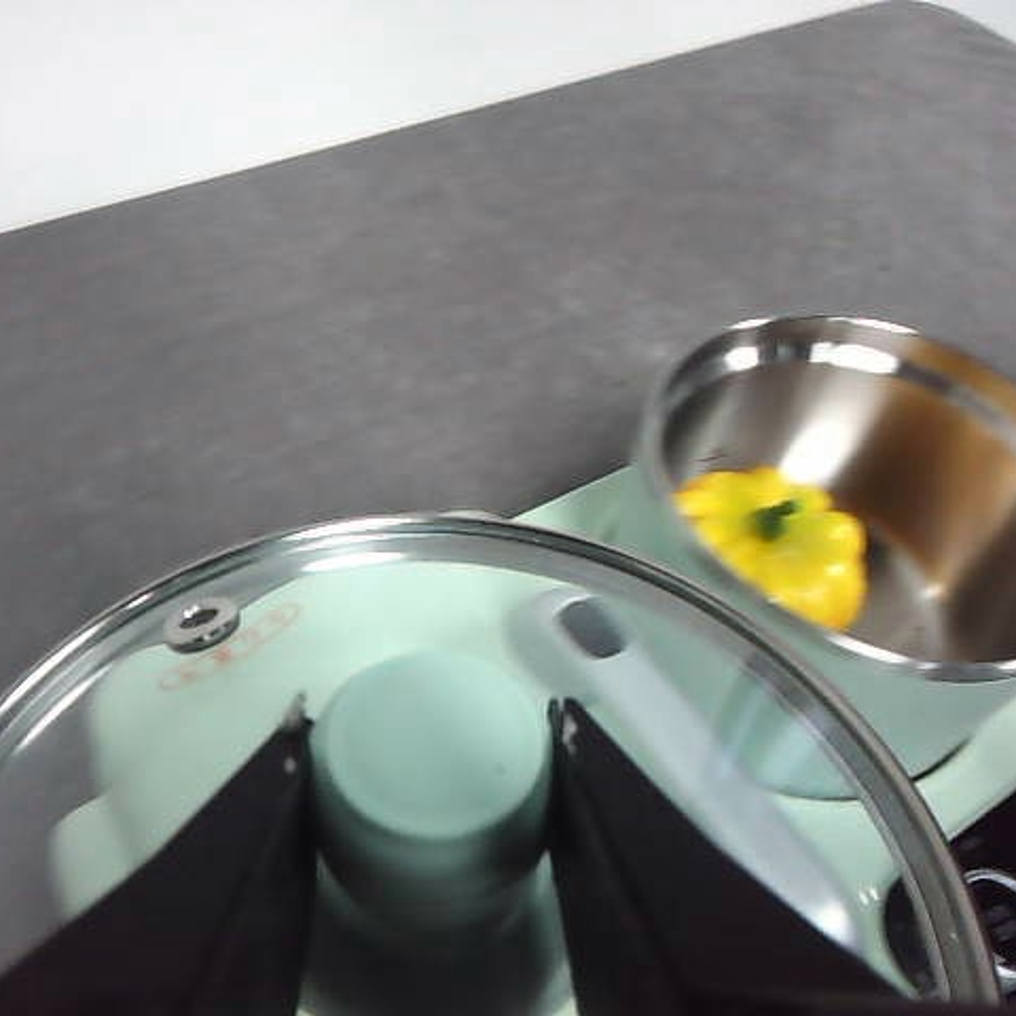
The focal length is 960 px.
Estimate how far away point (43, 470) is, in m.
0.482
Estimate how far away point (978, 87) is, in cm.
81.1
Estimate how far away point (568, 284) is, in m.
0.608
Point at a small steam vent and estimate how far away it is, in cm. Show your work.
Position in the image: (202, 623)
Edge pixels: (163, 641), (237, 610)
Span in pixels = √((237 − 163)² + (641 − 610)²) = 80 px
Actual span ≈ 1.4 cm
Distance = focal length × actual span ÷ span in pixels = 960 × 1.4 ÷ 80 = 16.8 cm
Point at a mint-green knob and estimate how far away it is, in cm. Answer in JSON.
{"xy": [432, 765], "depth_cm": 10.7}
